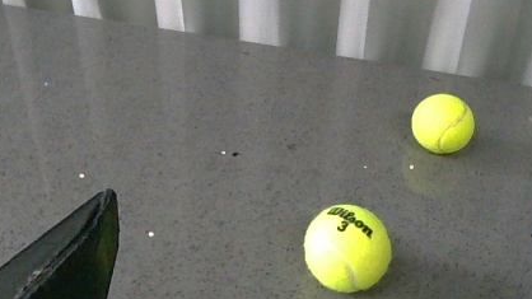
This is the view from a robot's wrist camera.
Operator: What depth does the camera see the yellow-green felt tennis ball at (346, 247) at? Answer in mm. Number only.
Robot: 376
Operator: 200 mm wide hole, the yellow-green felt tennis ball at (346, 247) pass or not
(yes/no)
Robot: yes
